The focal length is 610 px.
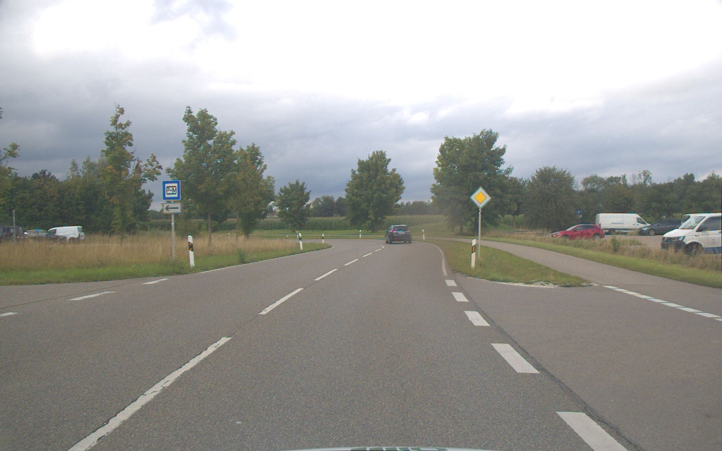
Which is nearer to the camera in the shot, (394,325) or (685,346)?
(685,346)

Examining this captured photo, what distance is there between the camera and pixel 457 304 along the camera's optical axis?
11.4m

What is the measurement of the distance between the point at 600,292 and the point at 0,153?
64.2 feet

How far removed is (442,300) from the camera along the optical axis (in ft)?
39.7

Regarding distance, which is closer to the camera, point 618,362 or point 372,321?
point 618,362

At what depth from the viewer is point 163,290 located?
506 inches

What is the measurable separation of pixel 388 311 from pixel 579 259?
1884cm

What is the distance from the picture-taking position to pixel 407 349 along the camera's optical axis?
7399mm

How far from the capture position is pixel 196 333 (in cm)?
800

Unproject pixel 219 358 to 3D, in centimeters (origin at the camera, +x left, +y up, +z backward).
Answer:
(161, -142, -662)

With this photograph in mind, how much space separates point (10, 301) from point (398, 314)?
23.0 feet

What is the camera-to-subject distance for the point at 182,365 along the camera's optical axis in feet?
20.7

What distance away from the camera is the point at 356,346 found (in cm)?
754

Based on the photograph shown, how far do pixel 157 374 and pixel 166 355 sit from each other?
90 centimetres

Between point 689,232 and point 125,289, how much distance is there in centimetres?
2378

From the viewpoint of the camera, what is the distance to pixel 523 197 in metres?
78.3

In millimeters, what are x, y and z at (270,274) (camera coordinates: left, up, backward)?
(2652, -1402, -16781)

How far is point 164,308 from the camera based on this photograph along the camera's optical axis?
33.2 feet

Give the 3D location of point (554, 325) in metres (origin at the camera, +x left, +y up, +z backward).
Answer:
(-2.90, -1.53, -9.37)

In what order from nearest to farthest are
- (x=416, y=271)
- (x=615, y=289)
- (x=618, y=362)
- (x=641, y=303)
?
1. (x=618, y=362)
2. (x=641, y=303)
3. (x=615, y=289)
4. (x=416, y=271)

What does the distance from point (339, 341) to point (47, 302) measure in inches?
239

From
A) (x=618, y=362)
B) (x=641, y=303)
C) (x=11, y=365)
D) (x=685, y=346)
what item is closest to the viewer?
(x=11, y=365)

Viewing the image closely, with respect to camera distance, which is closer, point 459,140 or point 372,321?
point 372,321
